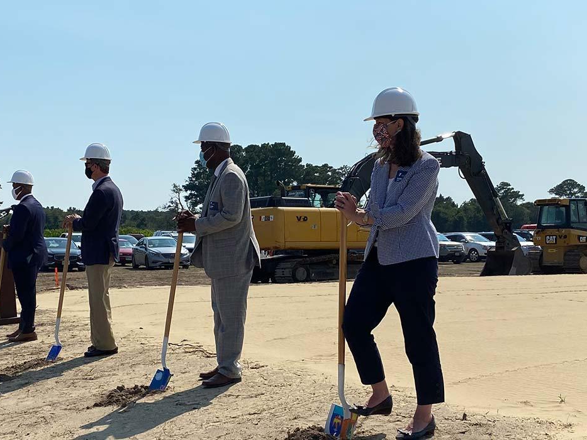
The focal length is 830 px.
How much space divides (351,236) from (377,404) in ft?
59.4

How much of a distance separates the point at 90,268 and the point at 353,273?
16523mm

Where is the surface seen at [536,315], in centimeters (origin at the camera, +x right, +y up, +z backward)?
(321, -127, -1099)

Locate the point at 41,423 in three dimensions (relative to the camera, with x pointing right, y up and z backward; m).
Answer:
(-1.57, -1.27, -5.19)

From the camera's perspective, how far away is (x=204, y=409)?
5.24 metres

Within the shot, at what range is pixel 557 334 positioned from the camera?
8862 mm

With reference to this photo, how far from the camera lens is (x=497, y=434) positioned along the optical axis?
4.39m

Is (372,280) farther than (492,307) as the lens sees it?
No

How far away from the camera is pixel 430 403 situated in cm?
427

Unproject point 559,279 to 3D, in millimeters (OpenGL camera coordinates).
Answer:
(6688, -1493, -20909)

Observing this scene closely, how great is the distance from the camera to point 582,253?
27.5m

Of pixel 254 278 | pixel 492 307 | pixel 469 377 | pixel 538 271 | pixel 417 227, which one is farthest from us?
pixel 538 271

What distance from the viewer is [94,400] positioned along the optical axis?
575 centimetres

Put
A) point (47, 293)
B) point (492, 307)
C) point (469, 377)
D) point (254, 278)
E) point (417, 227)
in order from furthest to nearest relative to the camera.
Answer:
point (254, 278) → point (47, 293) → point (492, 307) → point (469, 377) → point (417, 227)

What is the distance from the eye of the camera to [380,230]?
4.37m

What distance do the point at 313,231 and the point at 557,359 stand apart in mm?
15655

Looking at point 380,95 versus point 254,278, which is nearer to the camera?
point 380,95

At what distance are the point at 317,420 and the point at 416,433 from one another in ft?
2.38

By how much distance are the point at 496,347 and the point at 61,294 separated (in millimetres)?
4271

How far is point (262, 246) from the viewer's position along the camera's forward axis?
22158 mm

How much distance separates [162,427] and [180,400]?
0.67 m

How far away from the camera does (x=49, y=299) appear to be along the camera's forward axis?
14665 millimetres

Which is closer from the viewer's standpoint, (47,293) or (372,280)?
(372,280)
